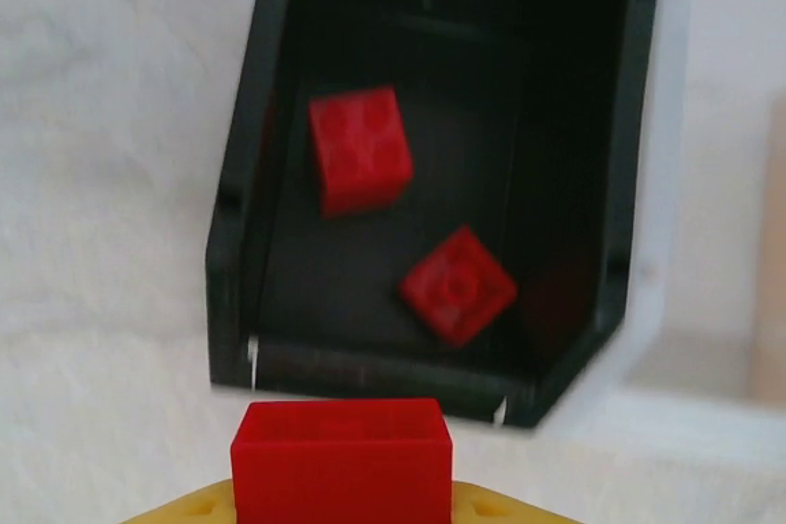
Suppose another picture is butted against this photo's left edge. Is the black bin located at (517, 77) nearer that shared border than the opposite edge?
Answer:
no
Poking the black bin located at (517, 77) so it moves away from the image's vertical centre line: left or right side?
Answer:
left
